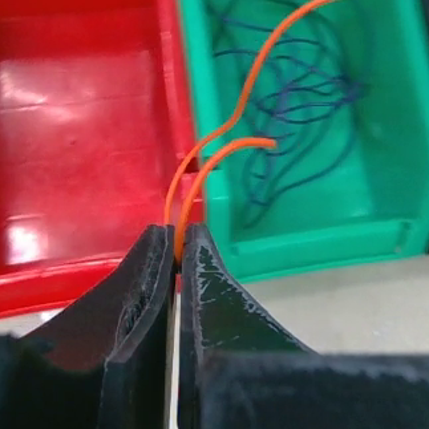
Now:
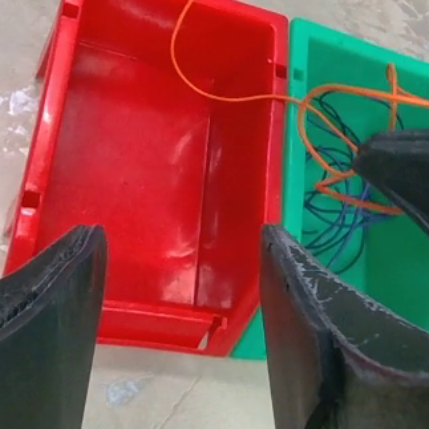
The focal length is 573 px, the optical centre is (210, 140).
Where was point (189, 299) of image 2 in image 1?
hidden
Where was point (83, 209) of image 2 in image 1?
[37, 180]
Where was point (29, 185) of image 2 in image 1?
out of view
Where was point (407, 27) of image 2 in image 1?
out of view
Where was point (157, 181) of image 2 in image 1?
[106, 131]
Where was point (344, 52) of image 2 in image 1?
out of view
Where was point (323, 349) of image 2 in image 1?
on the gripper
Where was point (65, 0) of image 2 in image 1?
out of view
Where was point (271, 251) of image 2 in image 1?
on the gripper
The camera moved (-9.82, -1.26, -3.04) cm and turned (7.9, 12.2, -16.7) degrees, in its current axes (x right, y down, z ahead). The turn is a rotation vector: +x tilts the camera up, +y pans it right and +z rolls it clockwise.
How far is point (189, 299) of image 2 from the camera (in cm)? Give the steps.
In image 1: hidden, so can't triangulate
Depth ≈ 32.8 cm
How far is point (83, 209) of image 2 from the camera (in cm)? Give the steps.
In image 1: (37, 180)
Lens distortion: small
With the camera's turn undone = (37, 180) rotated by (-7.9, -12.2, 16.7) degrees = (-127, 191)
Shift in x = -127 − 83 = -210 px
Pixels from centre = -127 − 210 = -337 px
Depth = (focal length × move right − pixels from centre × move ahead) ÷ shift = (573 × (-9.82) − (-337) × (-3.04)) ÷ (-210) = (-5626.86 − 1024.48) ÷ (-210) = -6651.34 ÷ (-210) = 31.7 cm
